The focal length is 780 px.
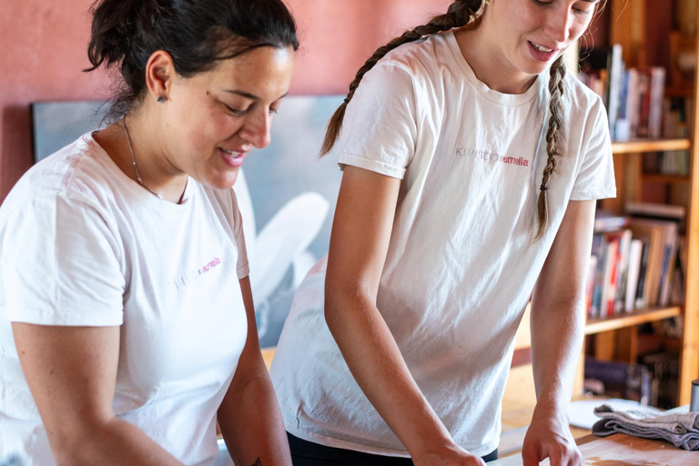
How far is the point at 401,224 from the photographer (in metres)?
1.18

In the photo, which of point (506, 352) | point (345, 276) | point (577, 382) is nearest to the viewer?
point (345, 276)

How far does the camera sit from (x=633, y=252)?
322 centimetres

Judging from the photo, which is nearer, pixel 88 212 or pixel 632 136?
pixel 88 212

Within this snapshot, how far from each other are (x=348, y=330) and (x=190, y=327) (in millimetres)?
225

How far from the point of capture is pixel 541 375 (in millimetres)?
1283

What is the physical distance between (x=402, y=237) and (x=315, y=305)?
0.67 ft

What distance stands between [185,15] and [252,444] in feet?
2.08

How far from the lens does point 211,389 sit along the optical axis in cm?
109

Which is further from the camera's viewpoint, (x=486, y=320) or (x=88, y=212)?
(x=486, y=320)

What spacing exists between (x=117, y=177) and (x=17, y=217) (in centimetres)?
14

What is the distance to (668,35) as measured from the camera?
3.50m

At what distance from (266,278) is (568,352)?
1356mm

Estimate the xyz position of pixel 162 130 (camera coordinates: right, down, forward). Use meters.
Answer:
(-0.24, -0.13, 0.99)

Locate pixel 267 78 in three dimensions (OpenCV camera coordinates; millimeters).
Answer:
(-102, -191, 959)

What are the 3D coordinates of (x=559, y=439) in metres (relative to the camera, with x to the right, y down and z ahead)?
(0.31, 0.30, 1.13)

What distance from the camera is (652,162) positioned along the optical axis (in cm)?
345

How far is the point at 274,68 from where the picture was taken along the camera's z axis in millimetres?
965

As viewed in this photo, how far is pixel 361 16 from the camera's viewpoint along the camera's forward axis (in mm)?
2643

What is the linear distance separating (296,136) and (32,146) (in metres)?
0.80

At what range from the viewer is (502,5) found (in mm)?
1160

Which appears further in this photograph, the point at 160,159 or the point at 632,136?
the point at 632,136

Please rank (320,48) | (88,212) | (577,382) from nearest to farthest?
(88,212)
(320,48)
(577,382)
